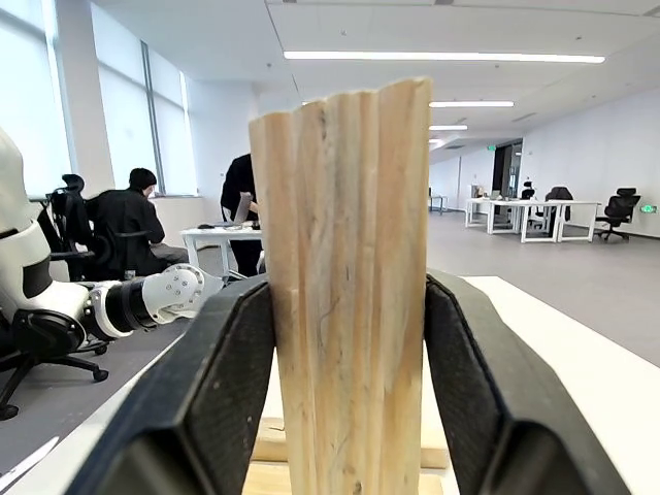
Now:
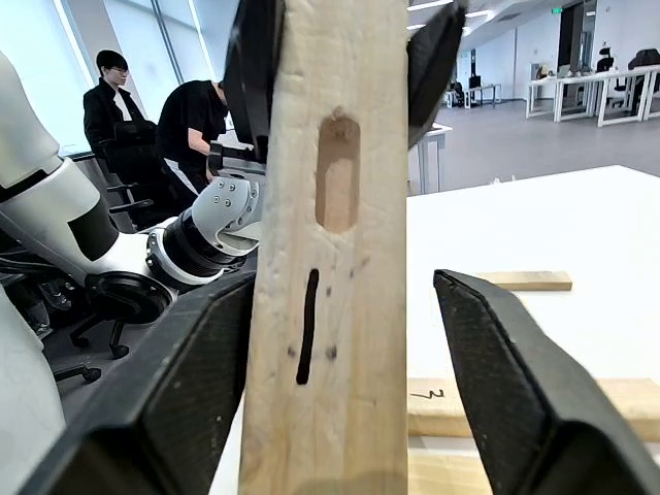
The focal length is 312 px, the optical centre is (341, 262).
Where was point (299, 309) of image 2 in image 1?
moved
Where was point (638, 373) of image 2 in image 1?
hidden
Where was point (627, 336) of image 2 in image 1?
hidden
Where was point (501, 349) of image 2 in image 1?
on the gripper
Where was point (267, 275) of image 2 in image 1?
moved
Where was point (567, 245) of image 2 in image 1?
hidden
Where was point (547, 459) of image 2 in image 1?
on the gripper
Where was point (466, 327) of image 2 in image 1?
on the gripper
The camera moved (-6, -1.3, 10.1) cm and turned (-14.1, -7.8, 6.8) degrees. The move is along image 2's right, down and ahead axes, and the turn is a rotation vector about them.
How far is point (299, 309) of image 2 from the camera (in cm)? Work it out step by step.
In image 1: it moved, so can't triangulate
Depth by eye: about 7.6 cm
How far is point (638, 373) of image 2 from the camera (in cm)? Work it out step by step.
In image 1: hidden, so can't triangulate
Depth by eye: about 23.0 cm
